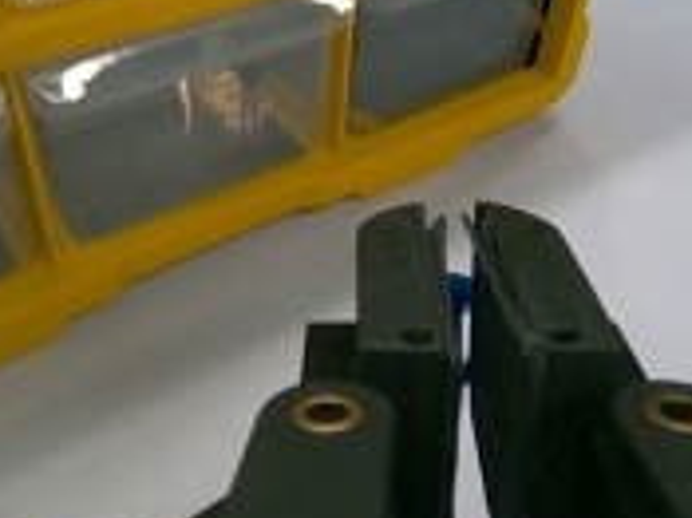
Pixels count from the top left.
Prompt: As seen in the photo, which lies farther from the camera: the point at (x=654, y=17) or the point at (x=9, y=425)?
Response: point at (x=654, y=17)

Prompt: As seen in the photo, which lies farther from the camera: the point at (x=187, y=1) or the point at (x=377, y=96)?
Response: point at (x=377, y=96)

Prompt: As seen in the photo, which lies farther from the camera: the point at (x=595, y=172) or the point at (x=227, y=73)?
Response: point at (x=595, y=172)

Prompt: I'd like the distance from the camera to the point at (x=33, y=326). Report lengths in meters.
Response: 0.30

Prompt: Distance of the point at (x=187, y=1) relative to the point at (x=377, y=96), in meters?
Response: 0.11

